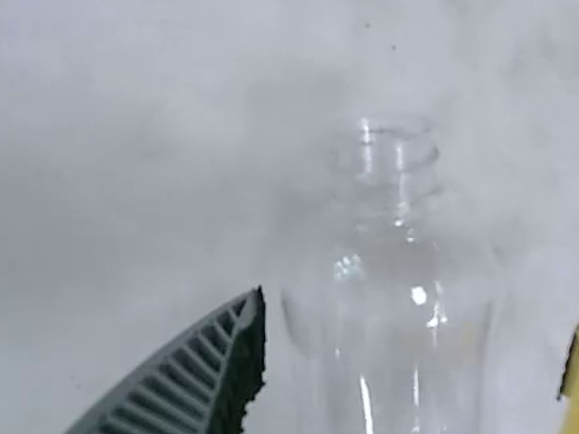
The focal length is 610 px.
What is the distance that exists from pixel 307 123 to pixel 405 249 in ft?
0.118

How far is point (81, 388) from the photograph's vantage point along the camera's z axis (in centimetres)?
15.4

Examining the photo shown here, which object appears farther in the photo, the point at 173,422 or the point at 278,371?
the point at 278,371

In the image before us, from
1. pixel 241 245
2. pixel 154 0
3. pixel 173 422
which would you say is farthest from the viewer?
pixel 241 245

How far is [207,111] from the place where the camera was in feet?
0.414

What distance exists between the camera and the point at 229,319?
116 millimetres

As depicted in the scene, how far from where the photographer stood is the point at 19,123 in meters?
0.128

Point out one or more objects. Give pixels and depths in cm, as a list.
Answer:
- open bottle (392, 214): 13.5 cm

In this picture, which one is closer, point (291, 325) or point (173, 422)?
point (173, 422)

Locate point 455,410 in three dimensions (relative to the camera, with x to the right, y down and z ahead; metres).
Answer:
(0.040, 0.047, 0.147)

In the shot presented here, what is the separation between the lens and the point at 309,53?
0.398 ft

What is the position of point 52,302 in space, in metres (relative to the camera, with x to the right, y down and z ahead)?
(-0.055, 0.020, 0.144)

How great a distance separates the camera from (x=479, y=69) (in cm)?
12.2

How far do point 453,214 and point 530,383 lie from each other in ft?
0.172

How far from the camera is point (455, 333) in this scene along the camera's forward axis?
0.141 m

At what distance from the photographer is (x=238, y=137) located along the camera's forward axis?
0.128 meters

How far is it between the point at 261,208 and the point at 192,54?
35mm

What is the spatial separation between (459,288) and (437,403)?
0.029 m
